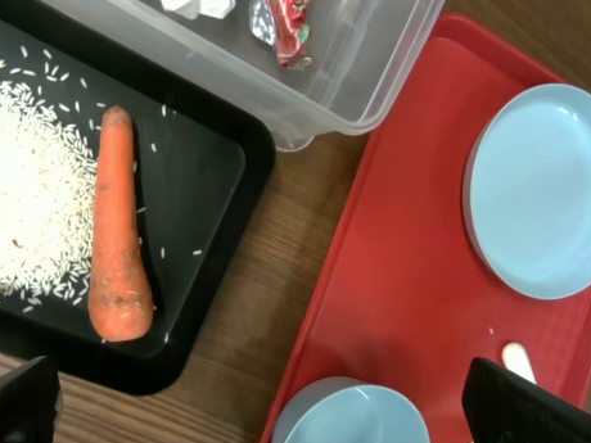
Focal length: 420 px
The left/right displacement of the light blue bowl near <348, 421> relative to the tool tip is 7 centimeters right.
Relative to my fingers, the carrot near <120, 302> is on my left.
The forward distance from the fingertips along the gripper's axis to the carrot near <120, 302> is 13 centimeters.
Looking through the wrist camera, the vertical separation between the gripper's forward line and the light blue bowl near <348, 421> is 21 centimeters down.
